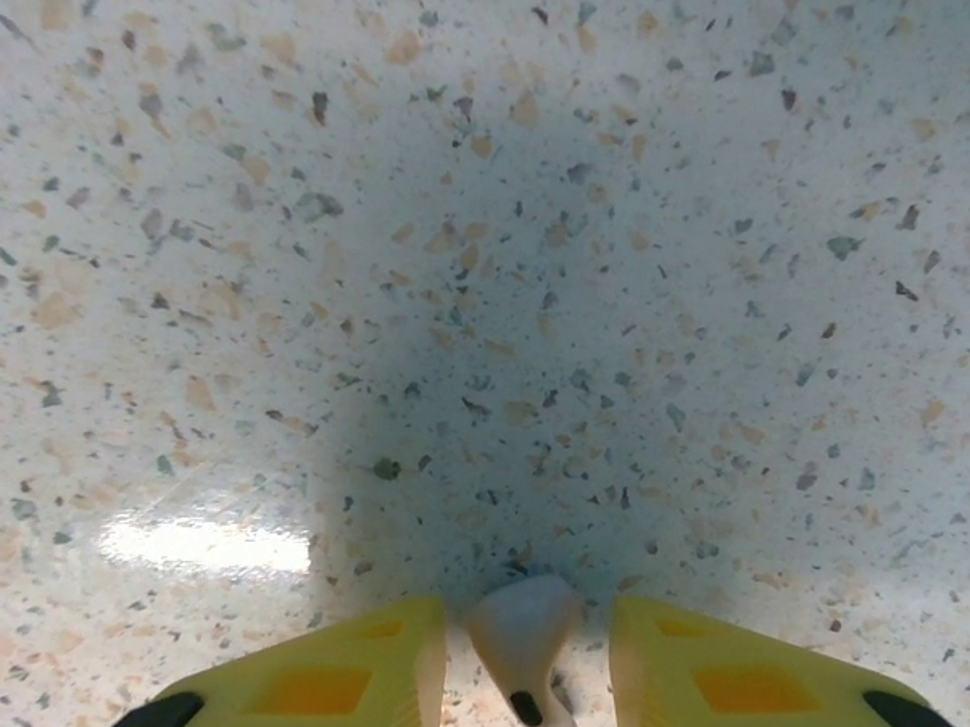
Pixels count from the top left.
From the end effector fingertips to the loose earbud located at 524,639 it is 0.4 cm.
